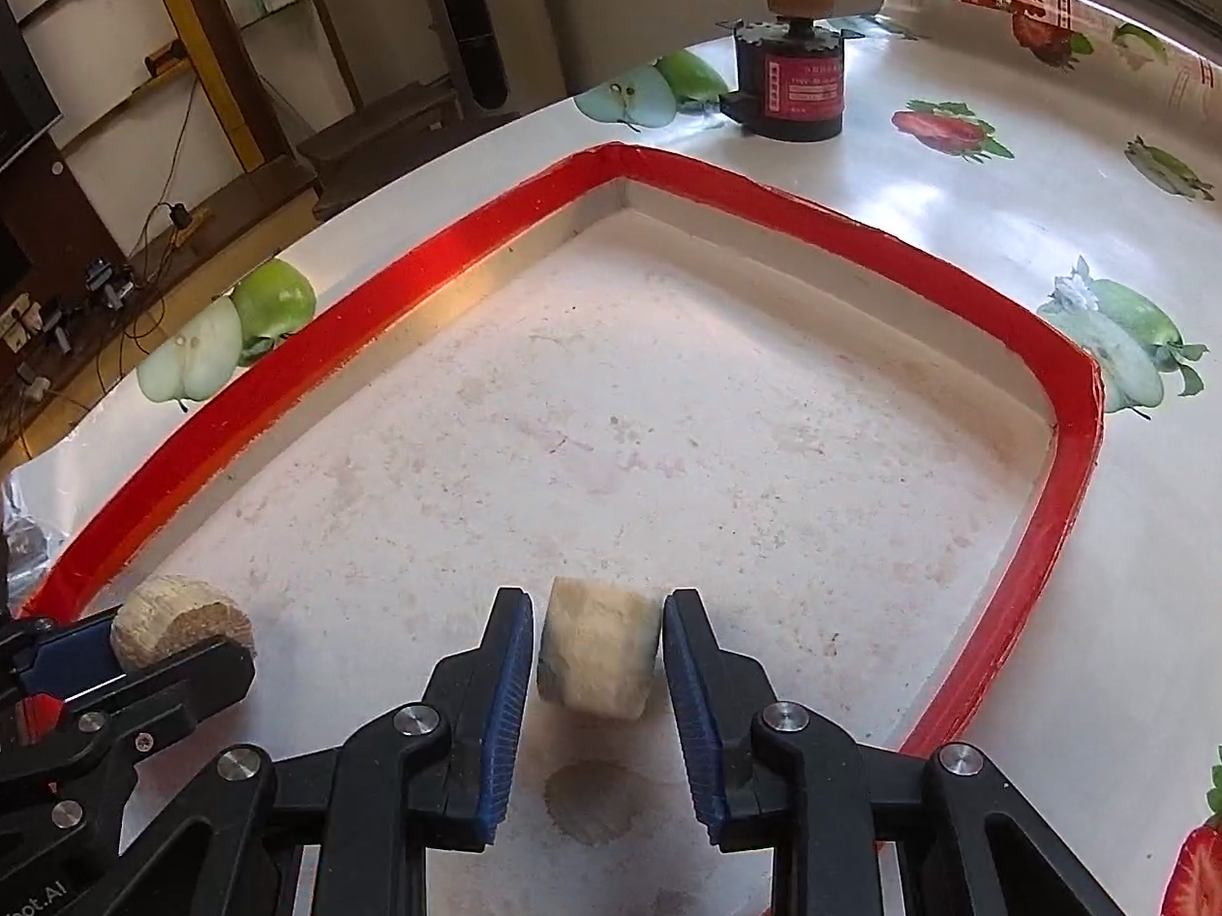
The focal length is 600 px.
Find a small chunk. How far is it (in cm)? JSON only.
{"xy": [598, 631], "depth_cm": 11.0}
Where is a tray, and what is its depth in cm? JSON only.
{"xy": [652, 369], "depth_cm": 18.0}
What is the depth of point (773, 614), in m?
0.130
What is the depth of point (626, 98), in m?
0.282
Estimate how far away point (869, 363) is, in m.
0.167
